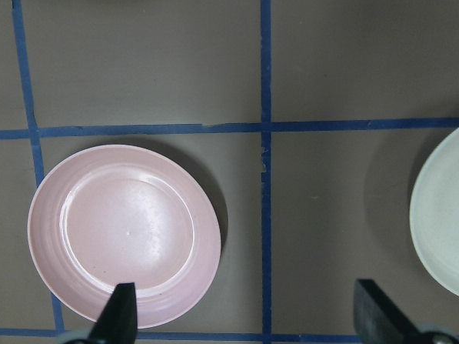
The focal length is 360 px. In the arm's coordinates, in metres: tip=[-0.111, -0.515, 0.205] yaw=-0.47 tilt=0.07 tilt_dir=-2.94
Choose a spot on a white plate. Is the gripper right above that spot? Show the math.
White plate: at (434, 208)
Spot straight below the gripper: (239, 182)
Offset right in the picture ≈ 0.197 m
Offset up in the picture ≈ -0.028 m
Picture right, in the arm's axes = (cos(yaw), sin(yaw)) = (cos(-0.47), sin(-0.47)) = (0.892, -0.453)
Picture up, in the arm's axes = (-sin(yaw), cos(yaw)) = (0.453, 0.892)
Move = offset right · picture right + offset up · picture up = 0.197 · (0.892, -0.453) + (-0.028) · (0.453, 0.892) = (0.163, -0.114) m
New position = tip + move = (-0.111, -0.515) + (0.163, -0.114) = (0.052, -0.629) m
Distance to move = √(0.163² + (-0.114)²) = 0.199 m
Lined up (within 0.02 m)? 0.199 ≥ 0.02, so no
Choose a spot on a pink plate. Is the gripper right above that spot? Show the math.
Pink plate: at (118, 215)
Spot straight below the gripper: (239, 182)
Offset right in the picture ≈ -0.133 m
Offset up in the picture ≈ -0.035 m
Picture right, in the arm's axes = (cos(yaw), sin(yaw)) = (cos(-0.47), sin(-0.47)) = (0.892, -0.453)
Picture up, in the arm's axes = (-sin(yaw), cos(yaw)) = (0.453, 0.892)
Move = offset right · picture right + offset up · picture up = -0.133 · (0.892, -0.453) + (-0.035) · (0.453, 0.892) = (-0.134, 0.029) m
New position = tip + move = (-0.111, -0.515) + (-0.134, 0.029) = (-0.245, -0.486) m
Distance to move = √((-0.134)² + 0.029²) = 0.137 m
Lined up (within 0.02 m)? 0.137 ≥ 0.02, so no
